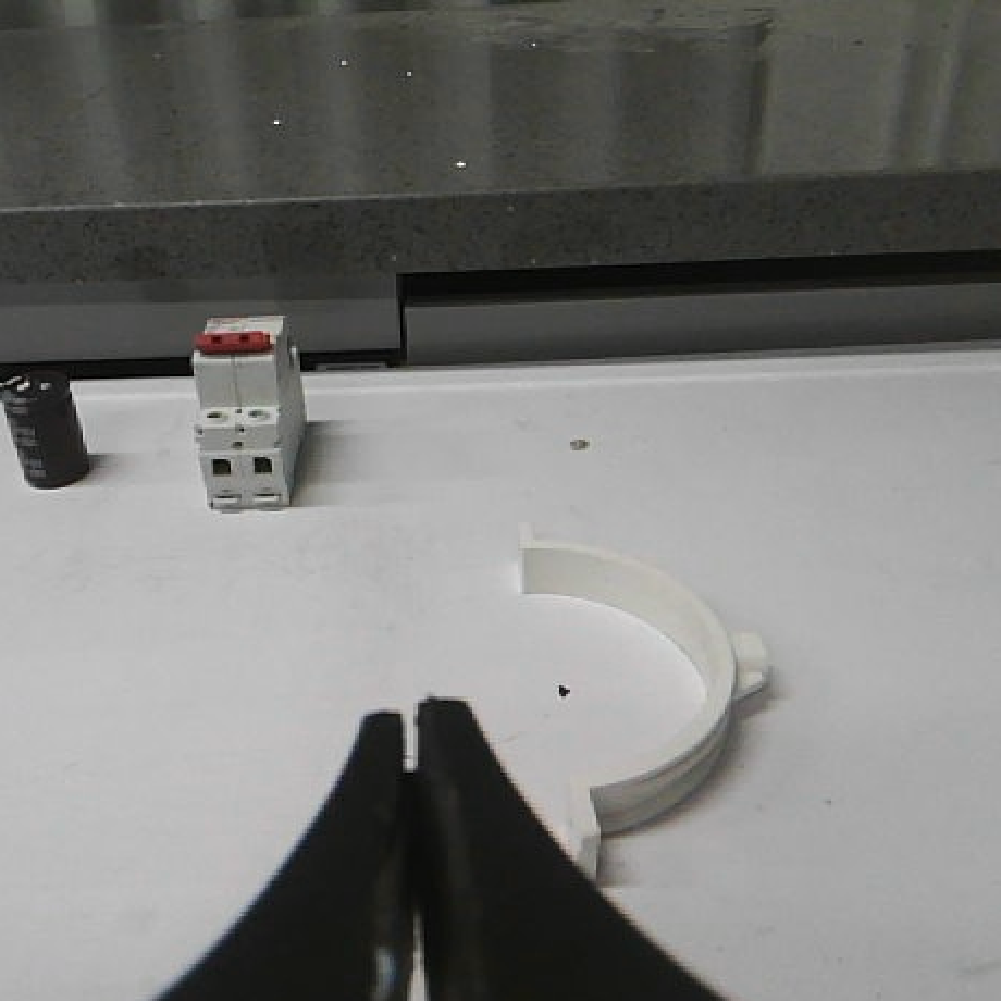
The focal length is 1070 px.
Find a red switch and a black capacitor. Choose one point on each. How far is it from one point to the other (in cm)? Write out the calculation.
Red switch: at (244, 416), depth ≈ 44.9 cm
Black capacitor: at (46, 427), depth ≈ 47.5 cm
Gap across the image ≈ 9.1 cm
Depth gap = 47.5 - 44.9 = 2.6 cm
Distance = sqrt(gap across the image^2 + depth gap^2) = sqrt(9.1^2 + 2.6^2) = 9.5 cm
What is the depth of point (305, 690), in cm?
36.9
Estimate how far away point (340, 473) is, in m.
0.489
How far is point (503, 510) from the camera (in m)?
0.457
